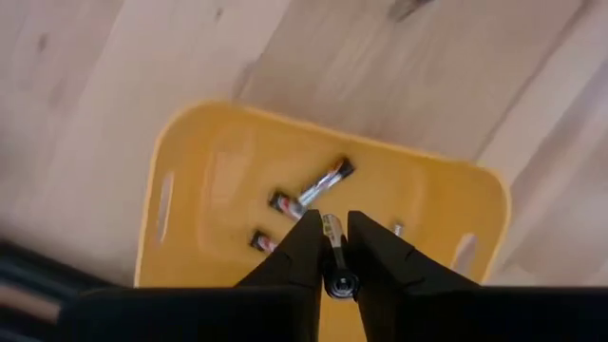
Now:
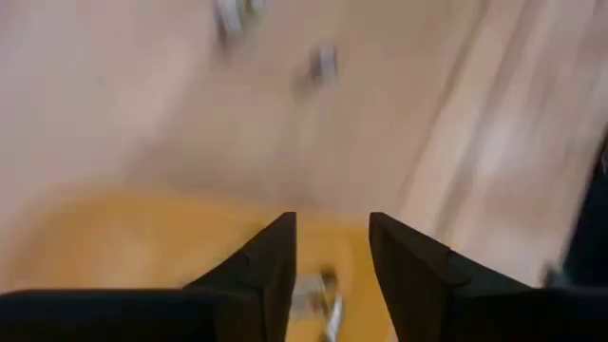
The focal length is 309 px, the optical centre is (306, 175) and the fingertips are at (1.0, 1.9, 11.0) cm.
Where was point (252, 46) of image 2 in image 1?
out of view
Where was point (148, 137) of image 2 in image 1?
[254, 60]
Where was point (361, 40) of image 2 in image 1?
out of view
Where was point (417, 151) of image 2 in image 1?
[518, 92]
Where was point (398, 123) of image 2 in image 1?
[502, 59]
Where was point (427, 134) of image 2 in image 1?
[535, 74]
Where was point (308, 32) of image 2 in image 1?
out of view
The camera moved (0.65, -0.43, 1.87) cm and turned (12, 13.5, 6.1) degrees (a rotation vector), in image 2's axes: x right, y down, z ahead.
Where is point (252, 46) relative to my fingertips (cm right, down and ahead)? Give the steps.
In image 1: out of view, so can't triangulate
Depth by eye ≈ 21.7 cm
Right of the camera = (x - centre x) · depth / focal length = (252 - 306) · 21.7 / 309 = -3.8 cm
Down from the camera = (y - centre y) · depth / focal length = (46 - 175) · 21.7 / 309 = -9.1 cm
Offset = (right, down, depth) - fingertips = (-3.8, -9.1, 21.7) - (1.0, 1.9, 11.0) = (-4.8, -11.0, 10.7) cm
Between the fingers? no
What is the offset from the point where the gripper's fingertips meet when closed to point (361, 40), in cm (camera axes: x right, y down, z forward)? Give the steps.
In image 1: out of view, so can't triangulate
Depth by eye ≈ 24.7 cm
Right of the camera = (x - centre x) · depth / focal length = (361 - 306) · 24.7 / 309 = 4.4 cm
Down from the camera = (y - centre y) · depth / focal length = (40 - 175) · 24.7 / 309 = -10.8 cm
Offset = (right, down, depth) - fingertips = (4.4, -10.8, 24.7) - (1.0, 1.9, 11.0) = (3.4, -12.7, 13.7) cm
Between the fingers? no
